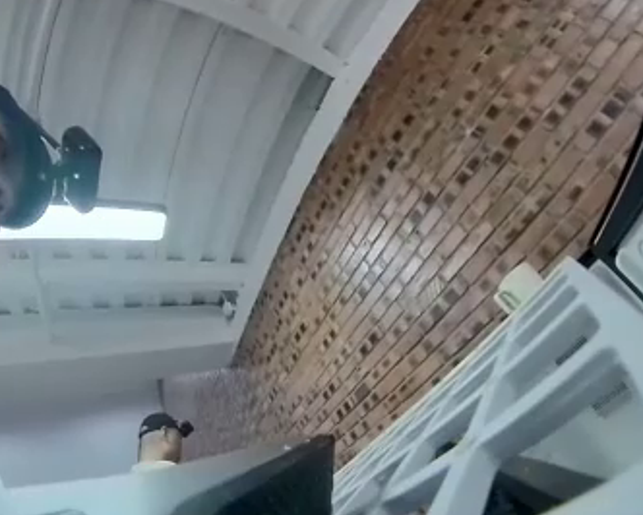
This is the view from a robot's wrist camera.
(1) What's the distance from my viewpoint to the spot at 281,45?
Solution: I'd say 1.302 meters.
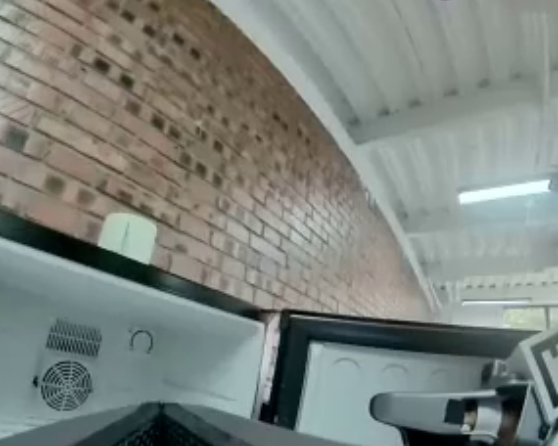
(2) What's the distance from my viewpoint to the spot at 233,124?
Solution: I'd say 1.050 meters.
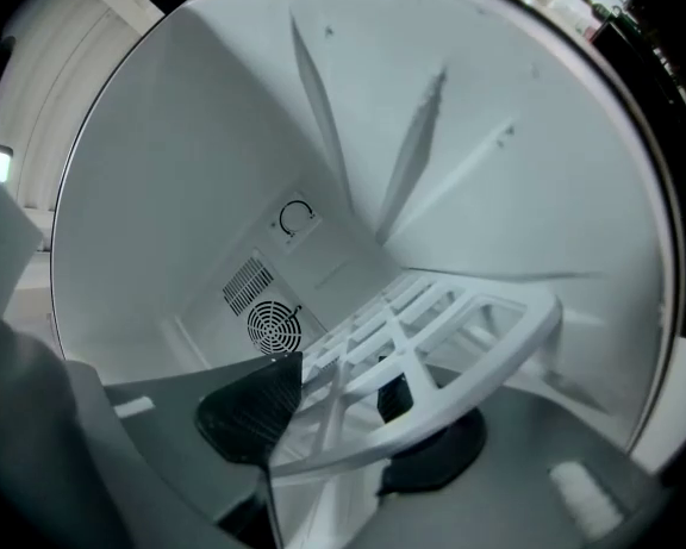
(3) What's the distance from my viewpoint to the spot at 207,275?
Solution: I'd say 0.242 meters.
